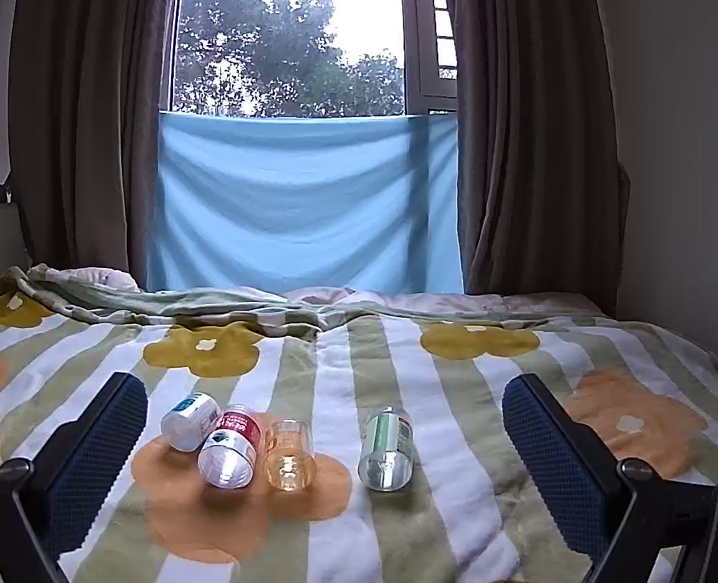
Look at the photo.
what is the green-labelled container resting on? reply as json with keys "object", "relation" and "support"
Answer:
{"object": "green-labelled container", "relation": "on", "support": "striped floral bedding"}
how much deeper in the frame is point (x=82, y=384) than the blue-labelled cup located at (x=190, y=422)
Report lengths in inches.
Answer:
Something like 4.7 inches.
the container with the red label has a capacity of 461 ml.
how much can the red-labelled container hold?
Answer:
461 ml
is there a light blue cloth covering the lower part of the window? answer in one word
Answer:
yes
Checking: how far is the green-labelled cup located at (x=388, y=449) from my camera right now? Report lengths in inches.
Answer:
About 17.9 inches from the camera.
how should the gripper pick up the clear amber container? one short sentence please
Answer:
grip it gently around its sides so it doesn't get squashed or slip.
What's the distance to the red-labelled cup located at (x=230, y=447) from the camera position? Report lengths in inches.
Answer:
Looks like 17.5 inches.
